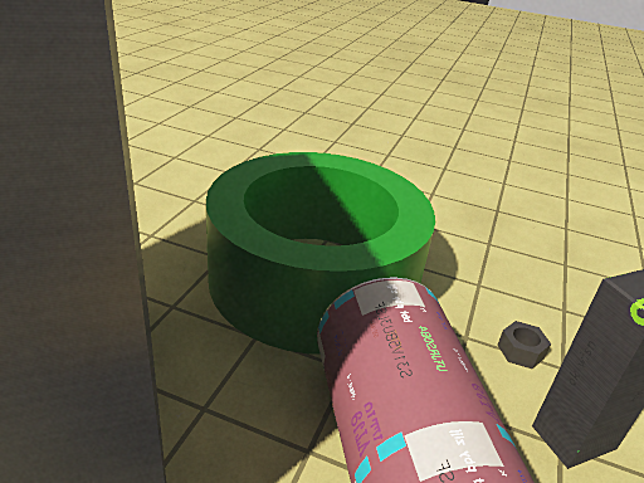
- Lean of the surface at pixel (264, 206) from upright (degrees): 0
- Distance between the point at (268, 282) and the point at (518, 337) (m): 0.13
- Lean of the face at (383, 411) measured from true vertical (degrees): 49
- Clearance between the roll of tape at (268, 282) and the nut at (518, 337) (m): 0.04
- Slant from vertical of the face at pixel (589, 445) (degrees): 0
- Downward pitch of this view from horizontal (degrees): 34
